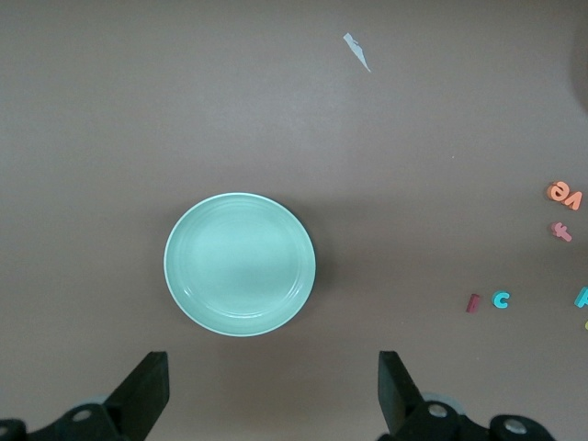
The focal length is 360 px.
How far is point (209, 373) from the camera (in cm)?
52.3
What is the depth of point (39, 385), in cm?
51.7
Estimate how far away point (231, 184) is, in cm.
47.1
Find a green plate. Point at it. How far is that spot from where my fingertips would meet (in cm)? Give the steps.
Where the fingertips would meet: pixel (274, 359), depth ≈ 16.4 cm
Green plate: pixel (240, 265), depth ≈ 48.8 cm
Forward = object depth - fingertip depth = 48.8 - 16.4 = 32.4 cm
Right of the fingertips ≈ -6.7 cm
Down from the fingertips ≈ -0.6 cm
Total distance = √(forward² + right² + down²) = √(32.4² + (-6.7)² + (-0.6)²) = 33.1 cm
